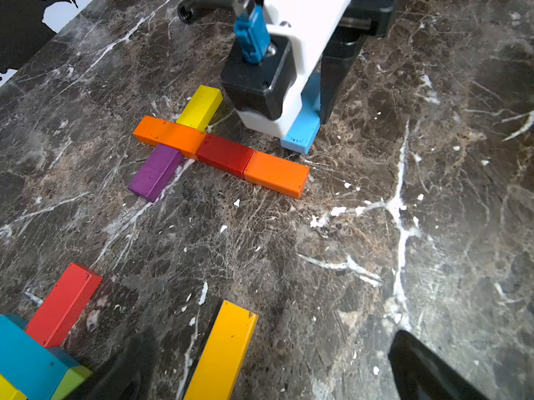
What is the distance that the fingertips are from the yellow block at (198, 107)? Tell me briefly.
It's 10.3 inches.
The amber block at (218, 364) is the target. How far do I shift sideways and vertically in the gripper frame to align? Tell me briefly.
Go 1.4 inches left and 3.5 inches down.
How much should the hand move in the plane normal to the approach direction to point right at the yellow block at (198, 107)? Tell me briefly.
Shift 3.3 inches left and 2.3 inches up.
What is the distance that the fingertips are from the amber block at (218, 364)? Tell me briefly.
It's 4.2 inches.
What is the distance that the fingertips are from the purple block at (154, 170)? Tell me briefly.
It's 8.6 inches.
